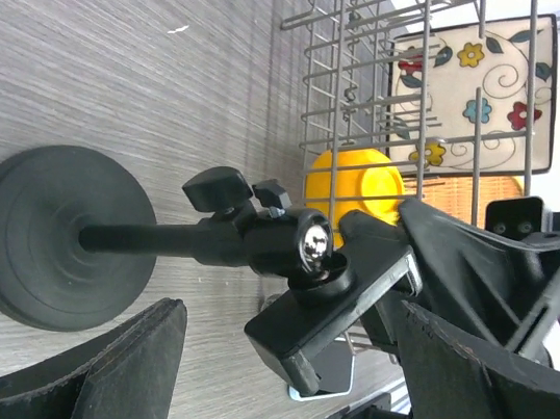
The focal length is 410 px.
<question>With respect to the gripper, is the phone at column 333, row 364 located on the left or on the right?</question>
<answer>Right</answer>
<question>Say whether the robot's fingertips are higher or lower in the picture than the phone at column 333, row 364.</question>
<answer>Higher</answer>
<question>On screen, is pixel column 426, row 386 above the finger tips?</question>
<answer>No</answer>
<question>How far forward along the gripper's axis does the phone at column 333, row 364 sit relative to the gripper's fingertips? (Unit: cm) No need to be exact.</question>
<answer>About 15 centimetres</answer>
